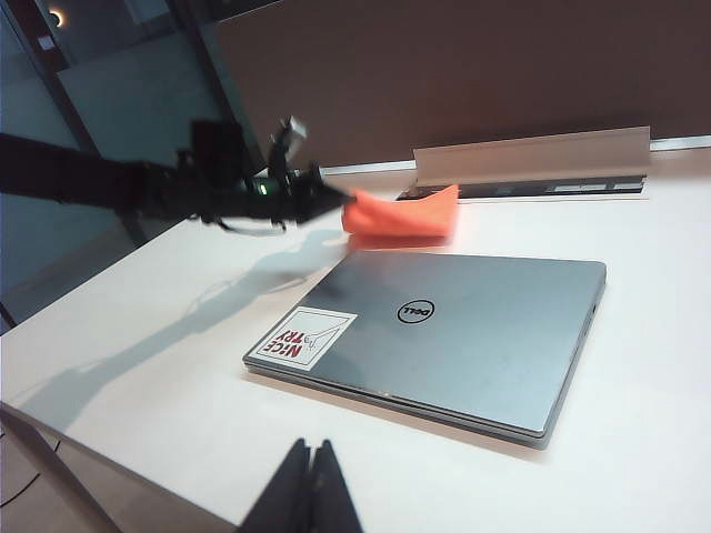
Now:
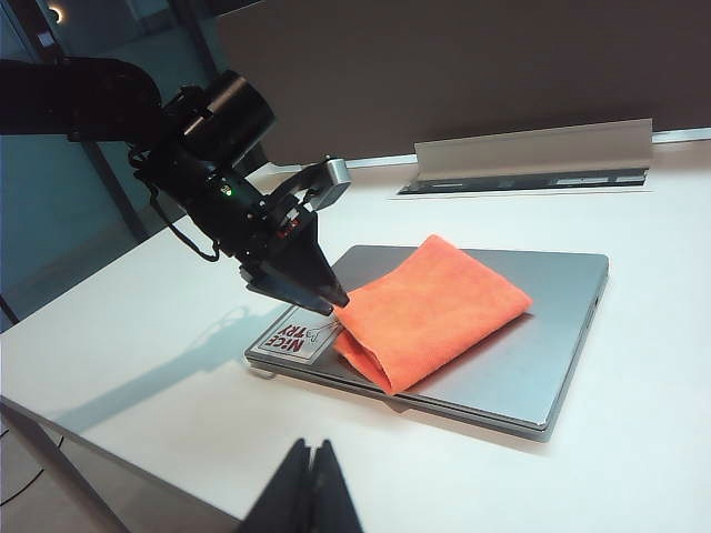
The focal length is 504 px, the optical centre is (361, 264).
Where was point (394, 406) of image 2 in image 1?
[394, 414]
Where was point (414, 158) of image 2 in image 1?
[413, 164]
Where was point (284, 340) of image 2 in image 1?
[283, 345]
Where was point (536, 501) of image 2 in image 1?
[534, 508]
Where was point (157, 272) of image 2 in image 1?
[156, 276]
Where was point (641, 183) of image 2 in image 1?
[639, 191]
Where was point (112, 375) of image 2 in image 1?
[111, 380]
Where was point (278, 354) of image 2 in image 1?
[276, 360]
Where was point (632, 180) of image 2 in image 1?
[630, 187]
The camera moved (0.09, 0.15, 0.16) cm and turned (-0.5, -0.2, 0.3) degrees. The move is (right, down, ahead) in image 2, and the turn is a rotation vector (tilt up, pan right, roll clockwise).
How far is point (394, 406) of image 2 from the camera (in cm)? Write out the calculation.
In image 1: (394, 414)
Lens distortion: small
Without the rotation = (394, 414) rotated by (0.5, 0.2, -0.3) degrees = (396, 409)
Disparity in y = 409 - 406 = 3 px, too small to triangulate
Estimated depth ≈ 44.2 cm
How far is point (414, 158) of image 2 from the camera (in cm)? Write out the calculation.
In image 1: (413, 164)
Lens distortion: small
Without the rotation = (413, 164) rotated by (0.5, 0.2, -0.3) degrees = (414, 159)
Disparity in y = 159 - 158 = 1 px, too small to triangulate
Estimated depth ≈ 96.8 cm
